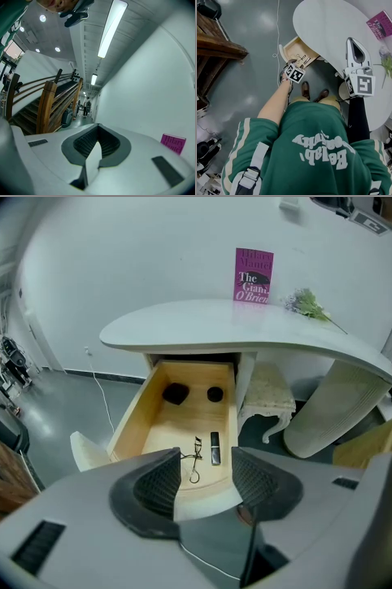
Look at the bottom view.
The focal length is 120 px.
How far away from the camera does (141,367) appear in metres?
1.089

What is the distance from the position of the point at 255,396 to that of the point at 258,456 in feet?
1.528

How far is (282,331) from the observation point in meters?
0.169

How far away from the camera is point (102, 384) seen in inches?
50.76

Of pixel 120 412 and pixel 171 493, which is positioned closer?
pixel 171 493

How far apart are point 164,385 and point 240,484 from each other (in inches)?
13.32

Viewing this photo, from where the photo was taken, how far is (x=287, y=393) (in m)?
0.488

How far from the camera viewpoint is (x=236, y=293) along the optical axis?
1.443ft

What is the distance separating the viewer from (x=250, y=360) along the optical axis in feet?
1.039

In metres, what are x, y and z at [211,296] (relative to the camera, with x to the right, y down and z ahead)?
(0.074, -0.518, 0.548)

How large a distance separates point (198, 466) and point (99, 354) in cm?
146.4

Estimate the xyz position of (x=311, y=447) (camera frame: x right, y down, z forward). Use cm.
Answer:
(66.7, 33.1, 51.1)

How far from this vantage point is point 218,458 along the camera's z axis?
24.6 cm

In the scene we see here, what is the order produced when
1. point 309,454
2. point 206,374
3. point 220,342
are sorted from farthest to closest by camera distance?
1. point 309,454
2. point 206,374
3. point 220,342

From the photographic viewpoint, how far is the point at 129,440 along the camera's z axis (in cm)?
23.2

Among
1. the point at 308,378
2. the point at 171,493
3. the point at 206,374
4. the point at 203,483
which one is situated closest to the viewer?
the point at 171,493

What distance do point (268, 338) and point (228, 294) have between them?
1.891ft

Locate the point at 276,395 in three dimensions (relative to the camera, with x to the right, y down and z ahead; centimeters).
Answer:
(36.6, 1.5, 48.8)

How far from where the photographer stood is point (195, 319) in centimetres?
21.8

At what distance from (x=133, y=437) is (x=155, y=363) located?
22.1cm

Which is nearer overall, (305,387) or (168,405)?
(168,405)

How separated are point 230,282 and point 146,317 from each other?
50.6cm
